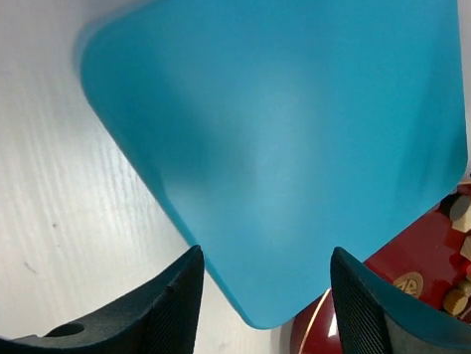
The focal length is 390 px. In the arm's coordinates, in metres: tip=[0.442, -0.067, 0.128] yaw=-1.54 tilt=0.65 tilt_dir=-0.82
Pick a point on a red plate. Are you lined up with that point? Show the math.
Red plate: at (425, 250)
Where the gripper would land if lowered straight down: (222, 212)
Error right in the image ≈ 0.258 m
Error up in the image ≈ -0.143 m
Image right, in the arm's axes = (cos(yaw), sin(yaw)) = (cos(-1.54), sin(-1.54)) = (0.031, -1.000)
Image up, in the arm's axes = (-sin(yaw), cos(yaw)) = (1.000, 0.031)
Move = error right × image right + error up × image up = 0.258 × (0.031, -1.000) + (-0.143) × (1.000, 0.031) = (-0.135, -0.262) m
New position = tip + move = (0.442, -0.067) + (-0.135, -0.262) = (0.307, -0.329) m
Length of the move = √((-0.135)² + (-0.262)²) = 0.295 m
Lined up (within 0.02 m)? 0.295 ≥ 0.02, so no
